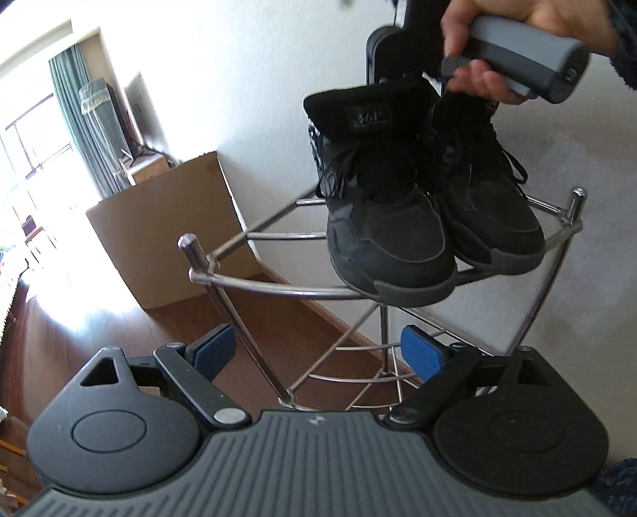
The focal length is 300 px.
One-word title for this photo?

Shoes

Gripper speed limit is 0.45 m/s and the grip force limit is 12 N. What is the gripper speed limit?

The gripper speed limit is 0.45 m/s.

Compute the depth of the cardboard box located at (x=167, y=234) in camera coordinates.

129.9 centimetres

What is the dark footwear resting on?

A shiny metal rack

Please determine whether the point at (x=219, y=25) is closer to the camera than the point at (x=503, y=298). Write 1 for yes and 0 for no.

0

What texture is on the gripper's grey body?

It has fine parallel ridges.

